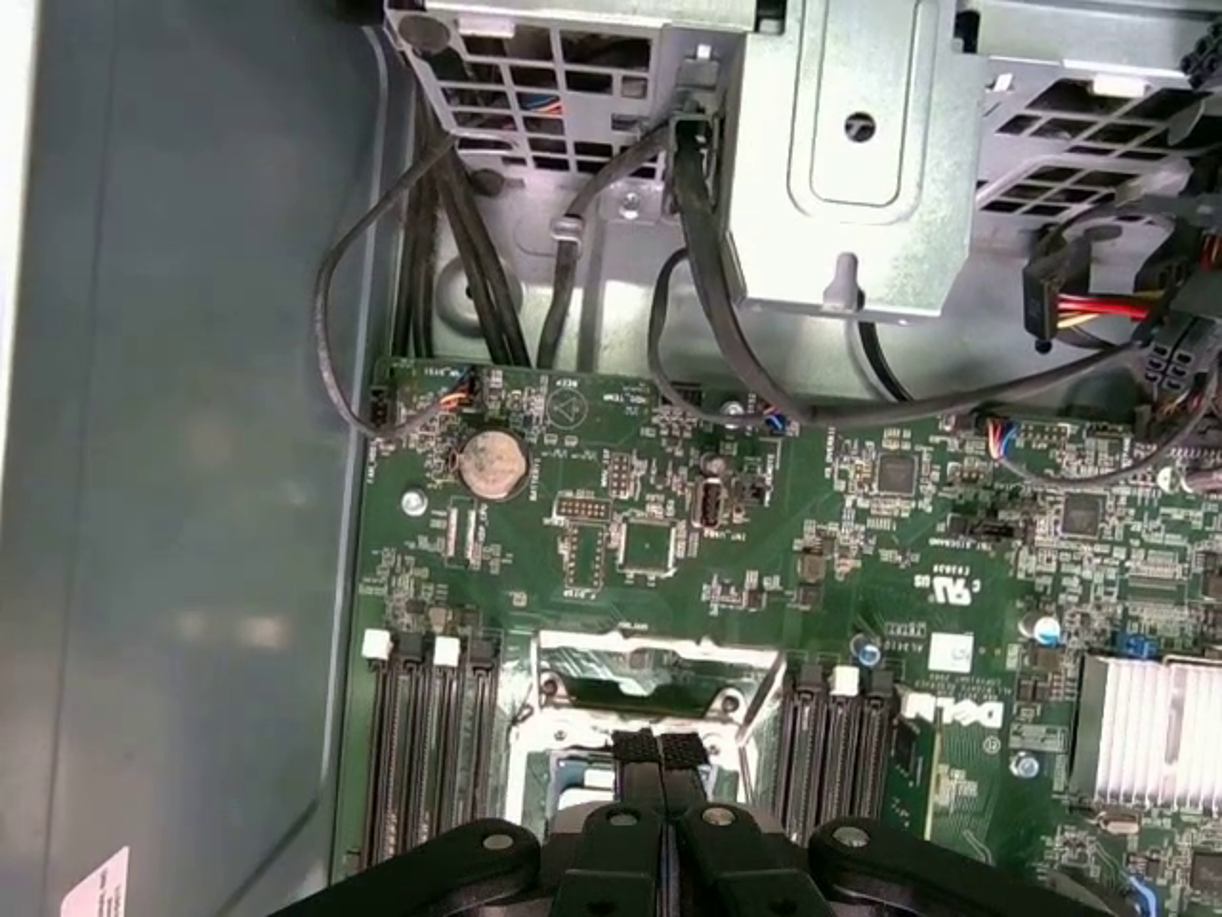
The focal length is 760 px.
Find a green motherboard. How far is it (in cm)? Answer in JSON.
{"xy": [888, 625], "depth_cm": 23.2}
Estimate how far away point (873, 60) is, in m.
0.147
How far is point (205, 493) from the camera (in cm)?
14.8
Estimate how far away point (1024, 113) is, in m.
0.171
